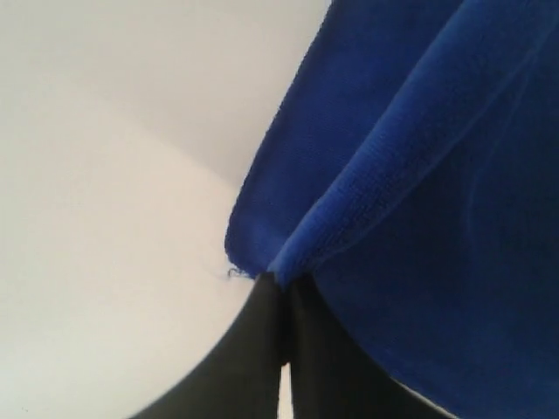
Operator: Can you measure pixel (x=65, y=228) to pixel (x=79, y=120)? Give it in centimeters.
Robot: About 6.8 centimeters.
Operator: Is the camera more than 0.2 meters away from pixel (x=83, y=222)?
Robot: Yes.
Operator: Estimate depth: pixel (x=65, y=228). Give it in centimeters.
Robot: Pixel (x=65, y=228) sits about 26.2 centimeters away.
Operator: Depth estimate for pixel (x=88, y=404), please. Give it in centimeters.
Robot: 23.7 centimeters from the camera.
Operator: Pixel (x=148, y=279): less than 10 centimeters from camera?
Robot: No.
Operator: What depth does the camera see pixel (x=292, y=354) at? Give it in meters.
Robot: The depth is 0.094 meters.
